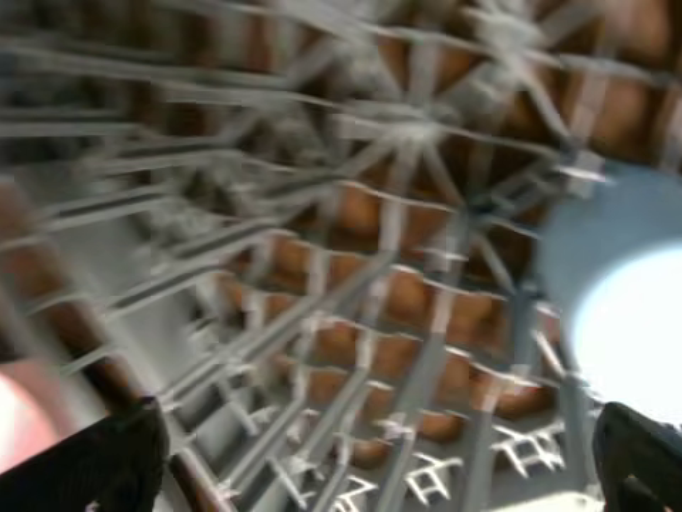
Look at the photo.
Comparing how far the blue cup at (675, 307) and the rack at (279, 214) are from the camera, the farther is the rack.
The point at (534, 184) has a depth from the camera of 0.216 m.
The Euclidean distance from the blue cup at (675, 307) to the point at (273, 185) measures 0.207 m.
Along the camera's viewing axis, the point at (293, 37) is 0.245 m out.
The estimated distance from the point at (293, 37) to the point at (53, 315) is 0.314 m.
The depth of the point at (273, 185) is 0.272 m.
